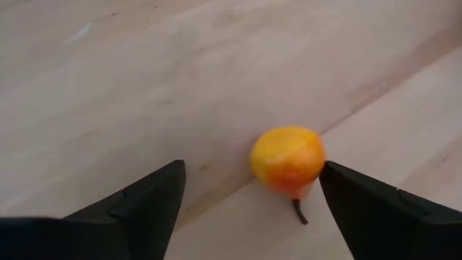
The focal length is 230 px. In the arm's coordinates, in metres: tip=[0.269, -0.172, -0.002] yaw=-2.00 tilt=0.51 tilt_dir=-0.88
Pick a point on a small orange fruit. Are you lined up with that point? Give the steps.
Small orange fruit: pixel (288, 160)
Spot straight below the gripper: (254, 173)
Offset right in the image: about 0.010 m
Offset up in the image: about 0.007 m
Image right, in the arm's axes = (cos(yaw), sin(yaw)) = (cos(-2.00), sin(-2.00)) = (-0.416, -0.909)
Image up, in the arm's axes = (-sin(yaw), cos(yaw)) = (0.909, -0.416)
Move = offset right * image right + offset up * image up = 0.010 * (-0.416, -0.909) + 0.007 * (0.909, -0.416) = (0.002, -0.012) m
Goal = tip + move = (0.269, -0.172) + (0.002, -0.012) = (0.271, -0.184) m
Length of the move = sqrt(0.002^2 + (-0.012)^2) = 0.012 m
Lined up (within 0.02 m)? 0.012 < 0.02, so yes
